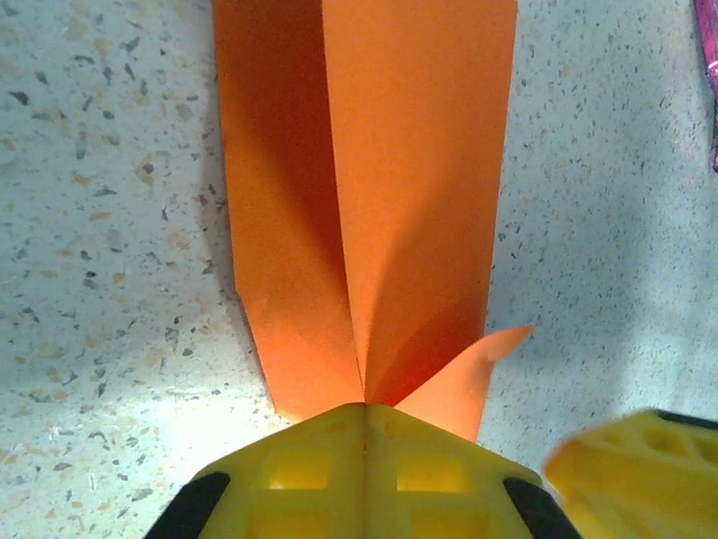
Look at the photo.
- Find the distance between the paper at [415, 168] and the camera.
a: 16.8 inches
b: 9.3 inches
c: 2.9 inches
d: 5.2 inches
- d
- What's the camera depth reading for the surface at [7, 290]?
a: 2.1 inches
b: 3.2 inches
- b
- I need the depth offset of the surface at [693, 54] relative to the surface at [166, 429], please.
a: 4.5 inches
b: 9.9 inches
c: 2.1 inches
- a
